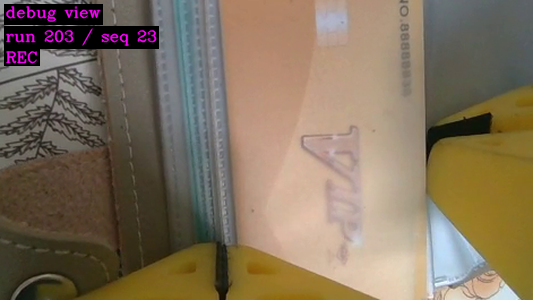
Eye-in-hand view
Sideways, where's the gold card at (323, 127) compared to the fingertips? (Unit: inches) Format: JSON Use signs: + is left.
{"left_in": -0.9}
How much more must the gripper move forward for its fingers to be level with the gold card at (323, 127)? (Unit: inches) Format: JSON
{"value_in": 0.7}
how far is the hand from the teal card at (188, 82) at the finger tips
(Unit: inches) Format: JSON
{"value_in": 1.6}
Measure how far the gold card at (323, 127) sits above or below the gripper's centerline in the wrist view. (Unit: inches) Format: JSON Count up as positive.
{"up_in": 1.0}
